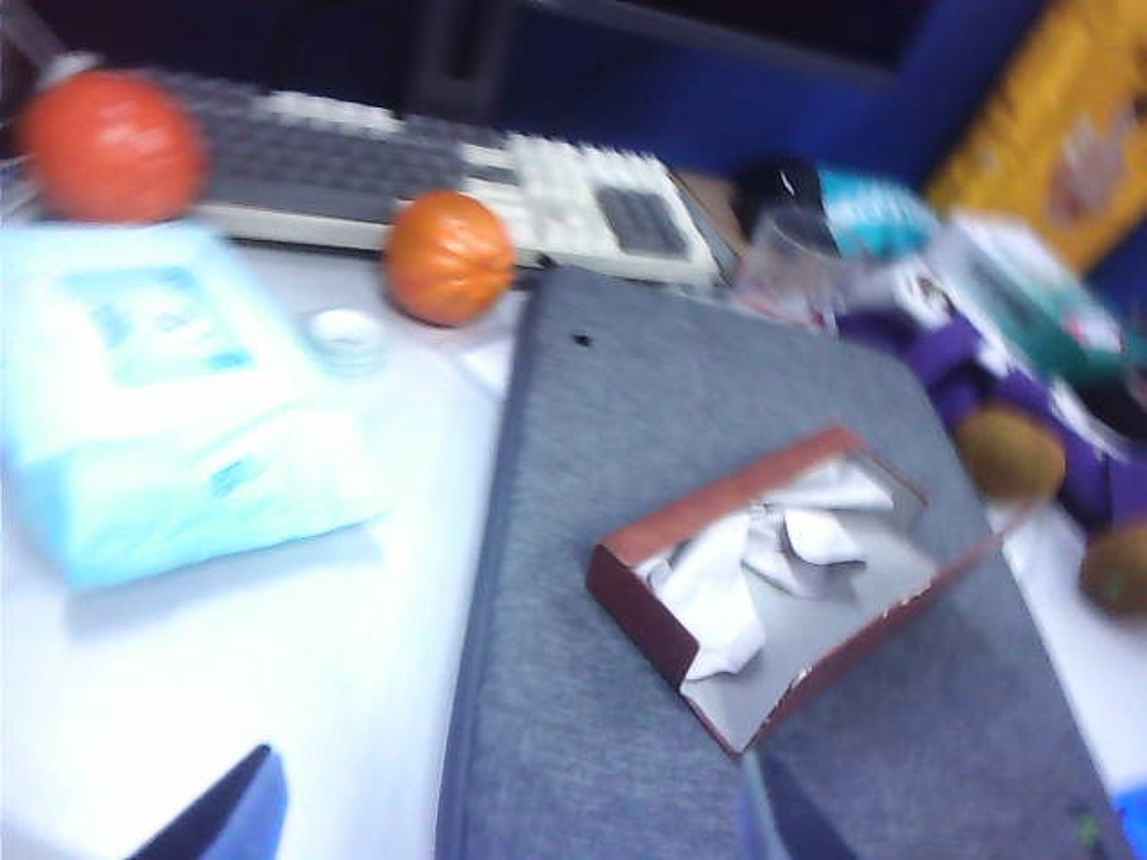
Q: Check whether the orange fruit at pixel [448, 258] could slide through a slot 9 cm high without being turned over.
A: yes
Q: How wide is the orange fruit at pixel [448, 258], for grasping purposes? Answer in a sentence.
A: The breadth of the orange fruit at pixel [448, 258] is about 7.3 cm.
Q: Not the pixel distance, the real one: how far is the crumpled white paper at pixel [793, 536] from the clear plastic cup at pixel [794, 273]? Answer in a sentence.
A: The crumpled white paper at pixel [793, 536] and the clear plastic cup at pixel [794, 273] sit about 25.5 cm from each other.
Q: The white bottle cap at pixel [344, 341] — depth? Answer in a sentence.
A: The camera depth at the white bottle cap at pixel [344, 341] is 43.1 cm.
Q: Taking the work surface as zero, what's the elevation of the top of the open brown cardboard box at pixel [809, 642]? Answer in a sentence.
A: Measured up from the work surface, the highest point of the open brown cardboard box at pixel [809, 642] is at 8.0 cm.
